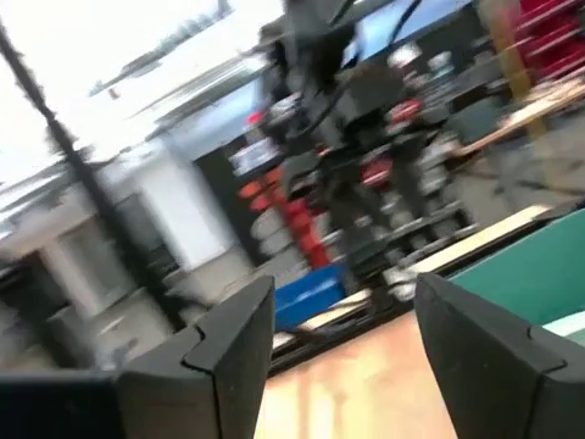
> Estimate how far from the lens the spot at pixel 347,131 is.
A. 0.2 m B. 1.4 m C. 0.4 m D. 0.7 m
C
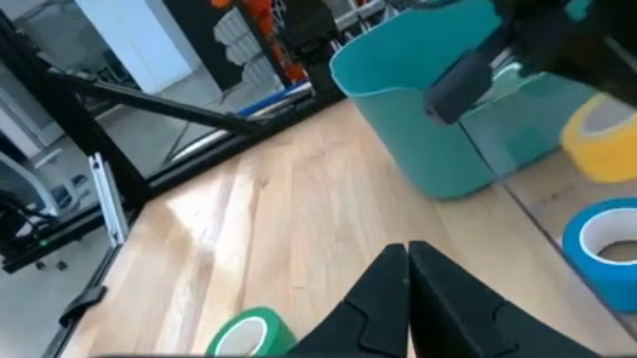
> Estimate how far from the lens the spot at pixel 386,181 is.
A. 0.2 m B. 0.7 m C. 0.5 m D. 0.3 m
C
